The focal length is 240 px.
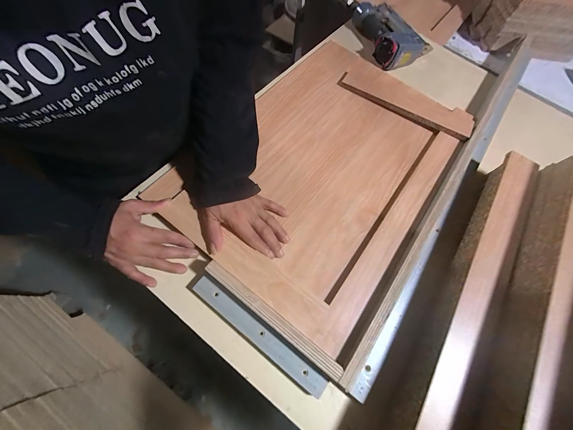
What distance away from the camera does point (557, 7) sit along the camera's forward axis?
0.617 m

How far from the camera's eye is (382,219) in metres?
0.421

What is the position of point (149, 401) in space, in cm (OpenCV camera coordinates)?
(-44.7, 60.6, 78.4)

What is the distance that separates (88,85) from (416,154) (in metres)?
0.521

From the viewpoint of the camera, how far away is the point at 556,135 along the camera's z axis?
61.8 centimetres

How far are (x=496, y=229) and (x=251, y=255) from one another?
38.0 cm

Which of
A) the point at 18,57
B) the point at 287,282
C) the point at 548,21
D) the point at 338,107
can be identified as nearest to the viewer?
the point at 18,57

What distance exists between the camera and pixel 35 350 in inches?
26.17

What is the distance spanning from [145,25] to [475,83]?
0.756 meters

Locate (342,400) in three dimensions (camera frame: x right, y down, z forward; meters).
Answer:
(0.075, 0.250, 0.324)

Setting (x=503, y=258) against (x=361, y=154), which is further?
(x=361, y=154)

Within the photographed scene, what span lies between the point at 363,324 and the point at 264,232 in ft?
0.629

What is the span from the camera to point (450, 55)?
68.2cm

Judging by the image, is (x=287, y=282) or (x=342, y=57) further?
(x=342, y=57)

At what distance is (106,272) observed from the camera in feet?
3.630

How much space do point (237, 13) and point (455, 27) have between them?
0.802 meters

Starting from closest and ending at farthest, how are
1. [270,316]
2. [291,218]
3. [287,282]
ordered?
[270,316], [287,282], [291,218]

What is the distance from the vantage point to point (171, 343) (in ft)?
3.322

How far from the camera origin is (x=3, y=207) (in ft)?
0.998

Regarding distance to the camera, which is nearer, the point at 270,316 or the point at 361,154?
the point at 270,316

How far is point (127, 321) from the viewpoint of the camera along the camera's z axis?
1028mm

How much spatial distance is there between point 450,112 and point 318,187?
14.59 inches

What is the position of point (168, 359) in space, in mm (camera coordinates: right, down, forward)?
(-479, 587, 980)
